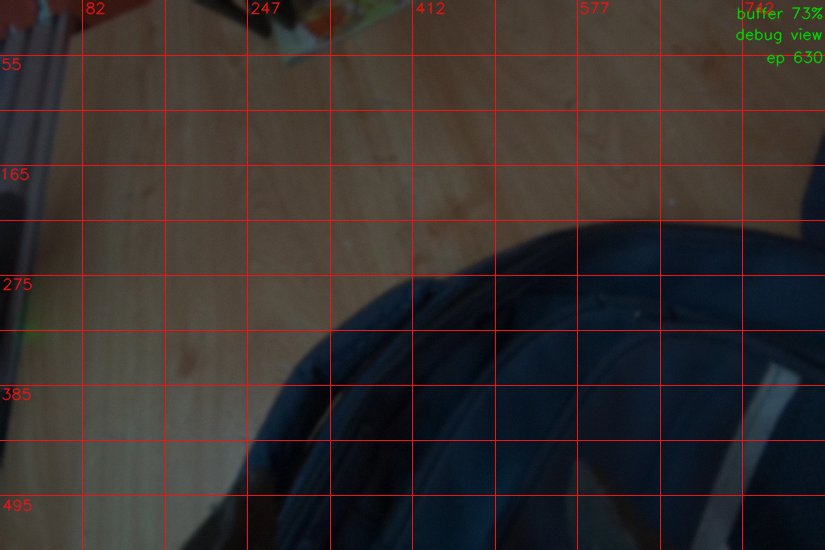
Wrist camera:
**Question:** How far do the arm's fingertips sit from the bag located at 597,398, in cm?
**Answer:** The gap is 8.7 cm.

